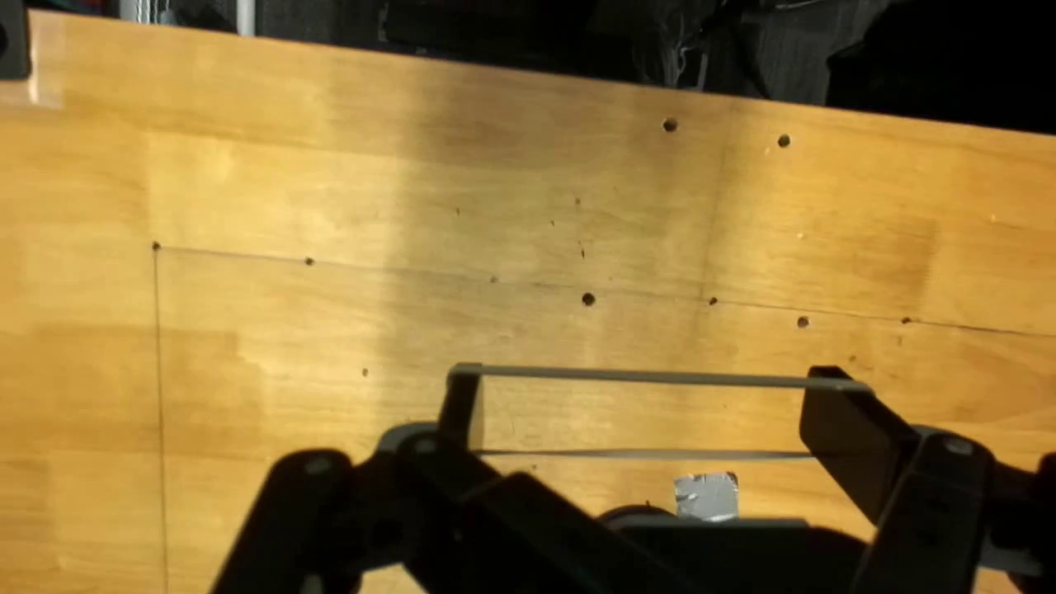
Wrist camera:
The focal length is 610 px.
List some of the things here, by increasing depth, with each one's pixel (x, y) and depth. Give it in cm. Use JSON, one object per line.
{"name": "black plastic part", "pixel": [15, 54], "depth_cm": 38.2}
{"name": "silver duct tape piece", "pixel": [714, 497], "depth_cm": 46.8}

